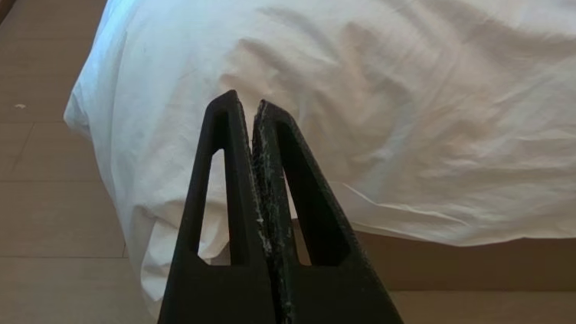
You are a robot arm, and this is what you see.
the surface at (16, 95) distance from viewpoint = 123.6 cm
the surface at (119, 46) or the surface at (14, 276) nearer camera = the surface at (119, 46)
depth to the surface at (150, 251) = 51.2 cm
the surface at (14, 74) depth (from camera) = 130.0 cm
camera depth of the surface at (68, 181) = 104.8 cm
estimated depth of the surface at (27, 105) = 121.5 cm
